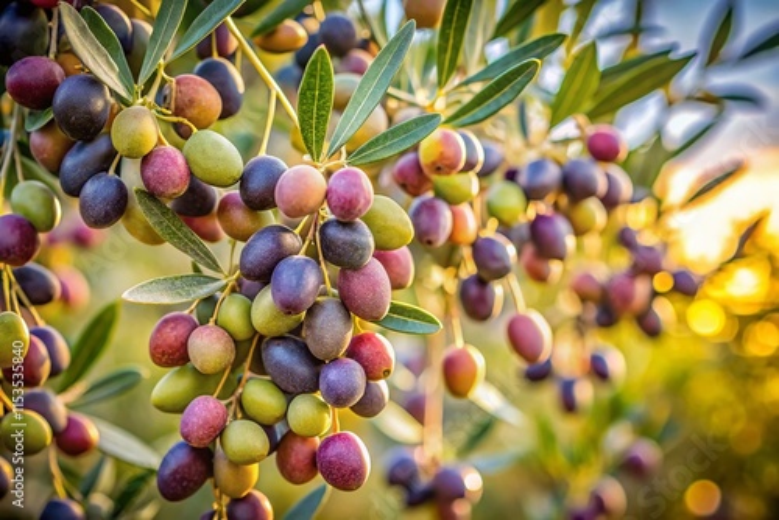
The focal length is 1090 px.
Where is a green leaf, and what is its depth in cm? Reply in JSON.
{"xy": [373, 86], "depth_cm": 36.0}
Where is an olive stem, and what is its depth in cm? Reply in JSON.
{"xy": [260, 69], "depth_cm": 37.3}
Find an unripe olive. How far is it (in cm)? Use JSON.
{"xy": [214, 159], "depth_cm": 34.6}
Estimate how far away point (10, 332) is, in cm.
36.8
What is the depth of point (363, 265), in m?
0.342
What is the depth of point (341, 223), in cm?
34.0
